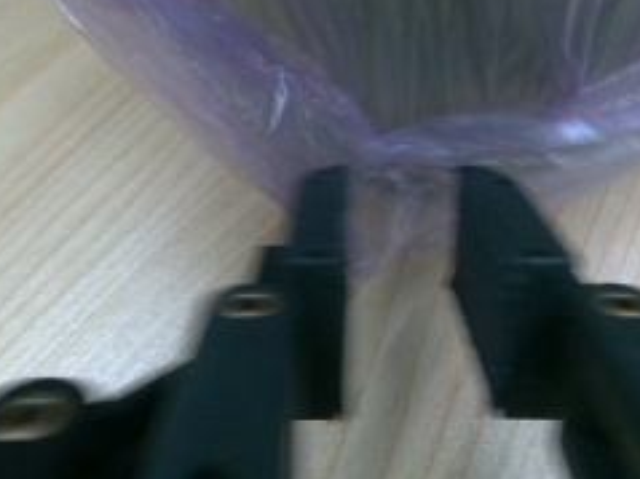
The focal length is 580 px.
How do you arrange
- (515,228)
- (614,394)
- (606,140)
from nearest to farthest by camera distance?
(614,394) < (515,228) < (606,140)

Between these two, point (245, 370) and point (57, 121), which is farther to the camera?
point (57, 121)

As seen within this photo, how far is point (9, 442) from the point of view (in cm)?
5.9

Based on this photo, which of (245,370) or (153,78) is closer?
(245,370)

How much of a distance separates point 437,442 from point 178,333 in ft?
0.200

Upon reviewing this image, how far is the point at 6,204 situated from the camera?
0.155 meters

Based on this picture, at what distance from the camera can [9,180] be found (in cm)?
15.9

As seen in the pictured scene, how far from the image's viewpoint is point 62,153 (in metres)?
0.162

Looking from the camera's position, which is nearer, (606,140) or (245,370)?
(245,370)

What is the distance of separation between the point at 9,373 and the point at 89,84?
86 millimetres

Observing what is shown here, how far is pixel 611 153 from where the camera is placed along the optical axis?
14.0 cm

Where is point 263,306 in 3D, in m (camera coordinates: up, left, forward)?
(-0.008, 0.007, 0.074)

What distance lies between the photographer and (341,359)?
0.082 meters

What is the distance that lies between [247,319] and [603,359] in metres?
0.041

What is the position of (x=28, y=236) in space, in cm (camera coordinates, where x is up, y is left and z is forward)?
(0.1, 7.2, 14.9)

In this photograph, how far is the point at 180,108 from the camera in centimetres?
16.3

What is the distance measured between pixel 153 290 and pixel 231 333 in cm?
7.5

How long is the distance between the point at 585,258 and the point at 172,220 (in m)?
0.100

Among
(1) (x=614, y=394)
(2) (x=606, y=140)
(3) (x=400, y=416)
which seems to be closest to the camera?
(1) (x=614, y=394)

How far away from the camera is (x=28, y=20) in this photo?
0.628 ft

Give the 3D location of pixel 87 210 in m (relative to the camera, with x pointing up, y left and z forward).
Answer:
(0.008, 0.059, 0.152)

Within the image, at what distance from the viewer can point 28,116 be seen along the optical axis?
170 millimetres

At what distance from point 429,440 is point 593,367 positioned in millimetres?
59
